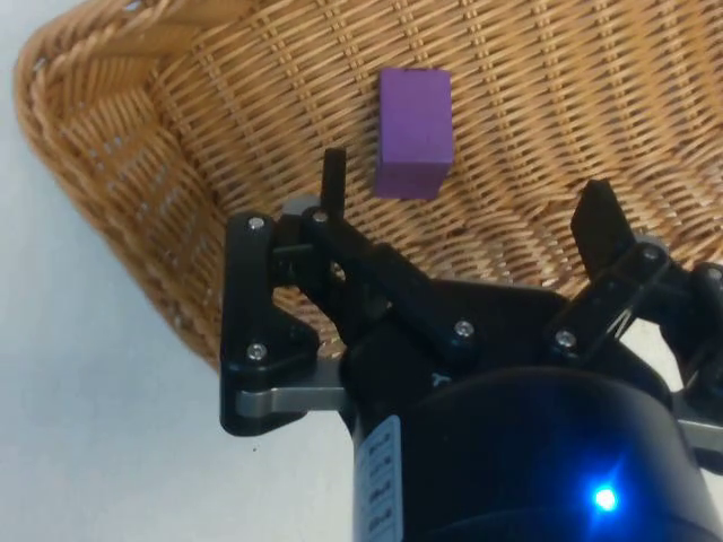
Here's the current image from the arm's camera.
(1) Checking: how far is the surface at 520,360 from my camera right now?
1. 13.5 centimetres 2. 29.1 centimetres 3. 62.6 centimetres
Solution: 1. 13.5 centimetres
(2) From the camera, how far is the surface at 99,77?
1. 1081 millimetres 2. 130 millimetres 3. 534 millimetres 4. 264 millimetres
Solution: 4. 264 millimetres
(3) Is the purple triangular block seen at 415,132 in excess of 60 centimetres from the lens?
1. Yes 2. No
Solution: 2. No
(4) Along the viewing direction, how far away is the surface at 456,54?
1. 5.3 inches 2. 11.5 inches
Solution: 2. 11.5 inches
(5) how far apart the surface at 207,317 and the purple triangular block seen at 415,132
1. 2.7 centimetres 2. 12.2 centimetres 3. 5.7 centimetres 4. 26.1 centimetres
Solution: 2. 12.2 centimetres
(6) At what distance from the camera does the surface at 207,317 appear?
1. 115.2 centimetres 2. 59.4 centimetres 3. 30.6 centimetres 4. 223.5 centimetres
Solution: 3. 30.6 centimetres
